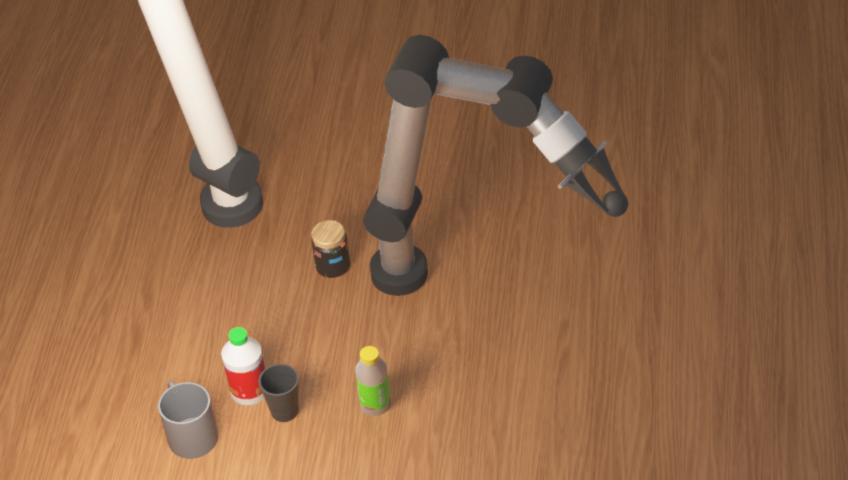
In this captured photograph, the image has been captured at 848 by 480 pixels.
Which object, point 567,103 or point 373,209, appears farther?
point 567,103

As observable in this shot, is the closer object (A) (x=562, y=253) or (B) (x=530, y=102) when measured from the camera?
(B) (x=530, y=102)

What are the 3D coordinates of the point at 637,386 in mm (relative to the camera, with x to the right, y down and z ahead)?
(360, 247, 2848)

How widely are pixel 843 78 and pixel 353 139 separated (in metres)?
0.97

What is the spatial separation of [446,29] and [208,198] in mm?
671

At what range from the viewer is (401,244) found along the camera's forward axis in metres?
2.94

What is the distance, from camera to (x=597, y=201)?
2.70m

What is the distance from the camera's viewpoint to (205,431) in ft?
9.07

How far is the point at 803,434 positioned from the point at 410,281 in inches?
28.63

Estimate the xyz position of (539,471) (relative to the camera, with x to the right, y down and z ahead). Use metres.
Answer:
(0.188, 0.376, 2.742)

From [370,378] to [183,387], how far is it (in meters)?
0.31

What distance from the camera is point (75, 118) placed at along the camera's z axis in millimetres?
3379

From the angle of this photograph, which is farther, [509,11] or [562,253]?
[509,11]

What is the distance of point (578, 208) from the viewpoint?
10.285 feet

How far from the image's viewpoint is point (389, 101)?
3.36 m

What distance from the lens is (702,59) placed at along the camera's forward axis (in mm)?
3395

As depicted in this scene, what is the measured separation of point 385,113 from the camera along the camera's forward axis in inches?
131.45
